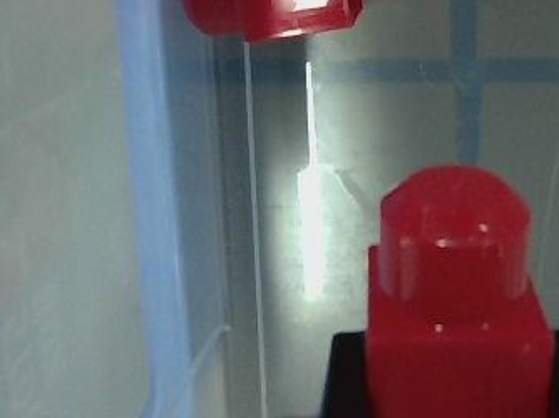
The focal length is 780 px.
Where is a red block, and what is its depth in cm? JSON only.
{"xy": [457, 331], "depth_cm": 13.2}
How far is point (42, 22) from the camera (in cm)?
19.0
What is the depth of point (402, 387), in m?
0.132
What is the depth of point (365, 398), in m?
0.132
